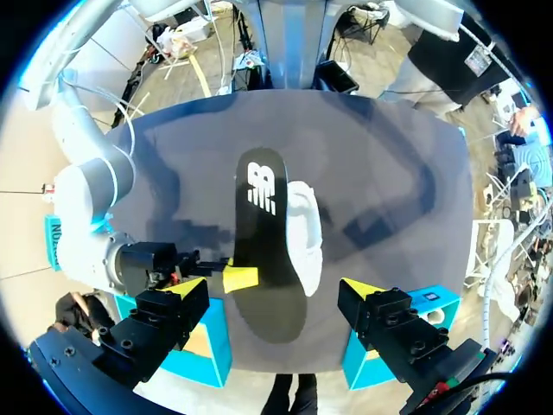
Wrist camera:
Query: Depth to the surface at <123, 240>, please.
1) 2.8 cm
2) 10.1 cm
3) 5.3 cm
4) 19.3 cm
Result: 4) 19.3 cm
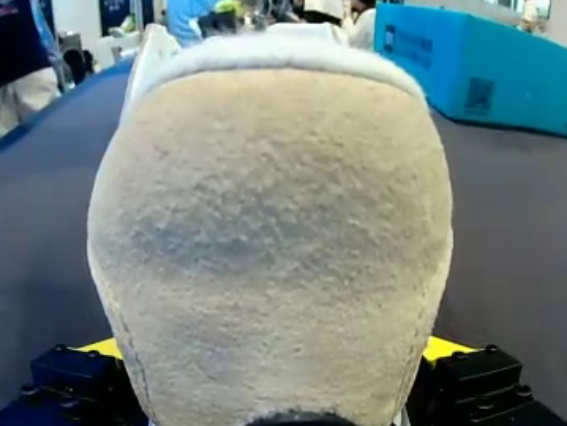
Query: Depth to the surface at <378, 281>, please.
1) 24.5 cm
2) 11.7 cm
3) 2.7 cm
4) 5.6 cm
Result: 4) 5.6 cm
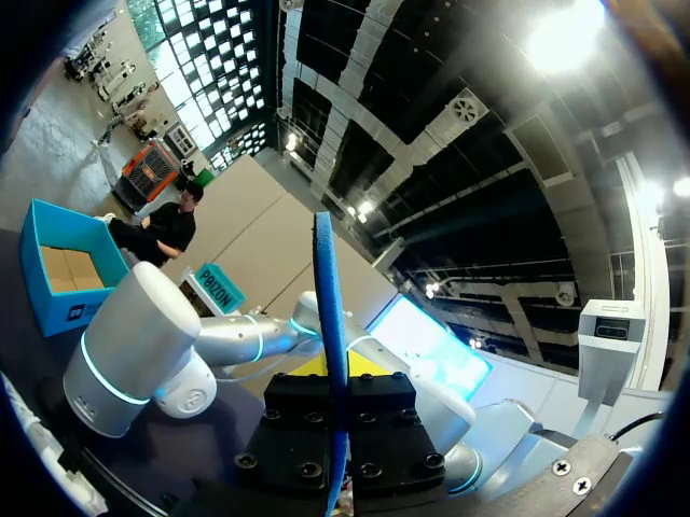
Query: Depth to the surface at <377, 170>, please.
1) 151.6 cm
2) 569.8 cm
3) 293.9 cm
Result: 2) 569.8 cm
